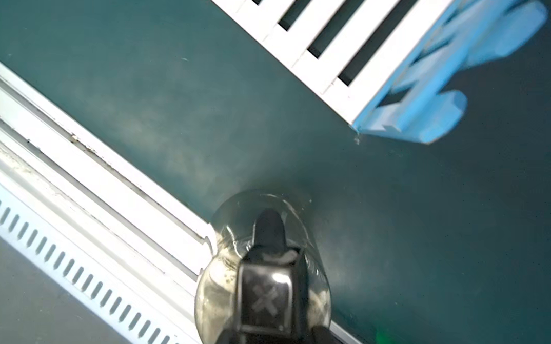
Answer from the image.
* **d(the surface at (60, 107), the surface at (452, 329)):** 38.5 cm
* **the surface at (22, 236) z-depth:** 30.7 cm
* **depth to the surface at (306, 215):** 29.5 cm
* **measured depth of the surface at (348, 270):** 29.8 cm
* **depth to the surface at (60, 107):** 30.2 cm
